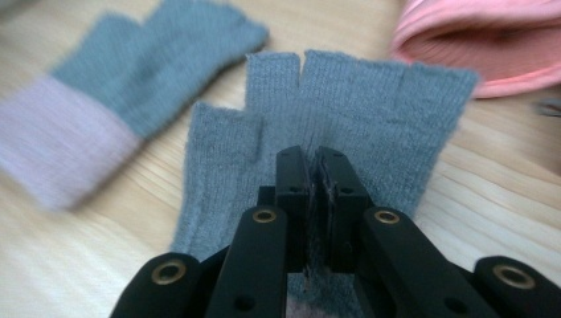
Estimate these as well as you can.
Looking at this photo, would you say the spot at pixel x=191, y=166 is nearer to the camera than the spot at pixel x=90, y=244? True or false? true
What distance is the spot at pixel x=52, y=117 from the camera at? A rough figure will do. 15cm from the camera.
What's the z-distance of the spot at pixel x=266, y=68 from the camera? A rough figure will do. 12cm or so.
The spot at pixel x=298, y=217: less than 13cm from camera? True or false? true
